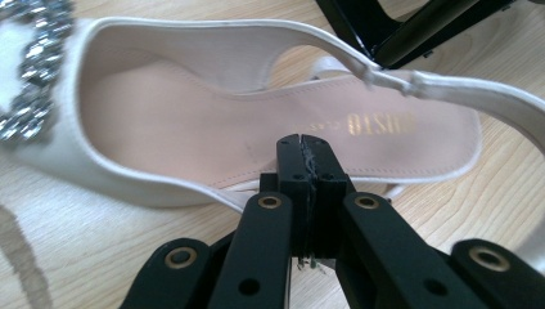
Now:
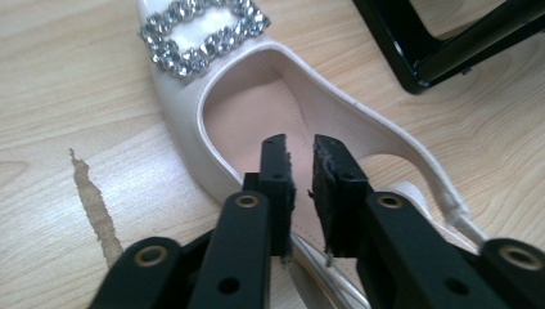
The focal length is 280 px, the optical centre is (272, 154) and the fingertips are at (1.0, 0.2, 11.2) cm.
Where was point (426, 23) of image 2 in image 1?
[383, 5]
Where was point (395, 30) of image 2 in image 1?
[349, 12]
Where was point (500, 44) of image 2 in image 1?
[459, 23]
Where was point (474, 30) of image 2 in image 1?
[428, 9]
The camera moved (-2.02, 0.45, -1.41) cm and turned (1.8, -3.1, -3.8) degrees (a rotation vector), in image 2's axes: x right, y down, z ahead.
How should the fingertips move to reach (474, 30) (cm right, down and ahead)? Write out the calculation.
In image 1: (428, 9)
Lens distortion: small
With the camera's turn undone = (428, 9) rotated by (-1.8, 3.1, 3.8) degrees = (455, 27)
Disparity in x = 455 - 474 = -19 px
Pixels from centre = 455 - 272 = 183 px
Depth = (focal length * move right - pixels from centre * move ahead) / disparity = (280 * (-2.02) - 183 * (-1.41)) / (-19) = (-565.6 - (-258.03)) / (-19) = -307.57 / (-19) = 16.2 cm
Right of the camera ≈ 11.8 cm
Down from the camera ≈ -7.3 cm
Offset = (right, down, depth) - fingertips = (11.8, -7.3, 16.2) - (1.0, 0.2, 11.2) = (10.8, -7.5, 5.0) cm
Between the fingers? no
